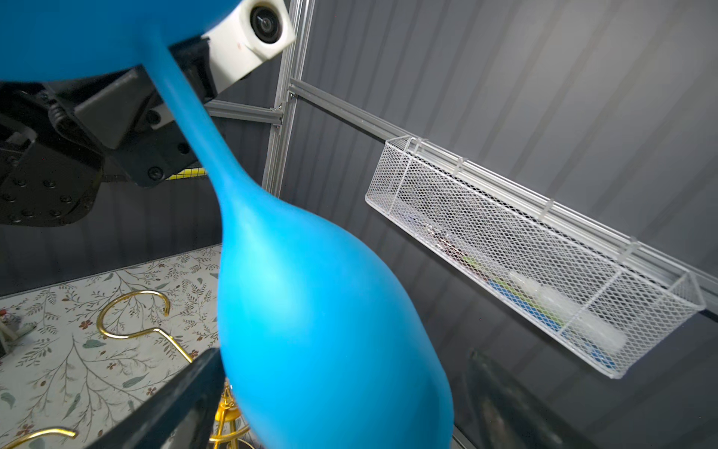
If the end effector travels 0.086m straight along where it's pointed, does it stop short of the white basket near (607, 311)? Write 1 for yes and 0 for no. -> 1
Lateral offset direction of the white basket near (607, 311) relative to the TCP: left or right? -> right
